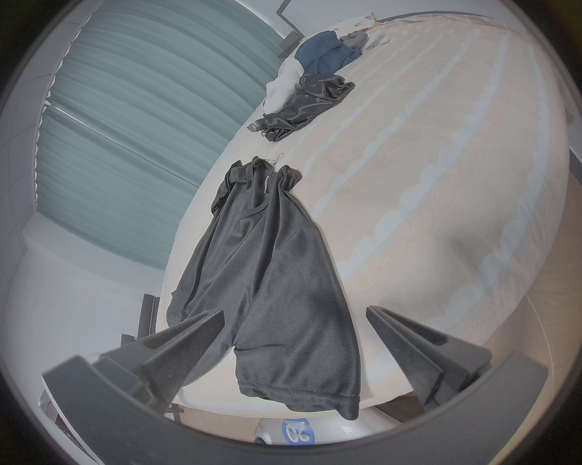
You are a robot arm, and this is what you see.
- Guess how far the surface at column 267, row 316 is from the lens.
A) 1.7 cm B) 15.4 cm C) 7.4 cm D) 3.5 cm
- B)
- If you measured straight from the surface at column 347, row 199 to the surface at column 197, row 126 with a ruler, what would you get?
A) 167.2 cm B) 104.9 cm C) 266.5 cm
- A)
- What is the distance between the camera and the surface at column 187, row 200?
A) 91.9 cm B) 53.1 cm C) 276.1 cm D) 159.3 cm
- D)
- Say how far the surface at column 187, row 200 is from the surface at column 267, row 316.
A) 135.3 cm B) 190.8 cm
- B)
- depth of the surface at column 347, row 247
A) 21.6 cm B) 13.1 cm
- B)
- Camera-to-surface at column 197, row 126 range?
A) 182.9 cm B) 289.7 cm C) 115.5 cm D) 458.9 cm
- C)
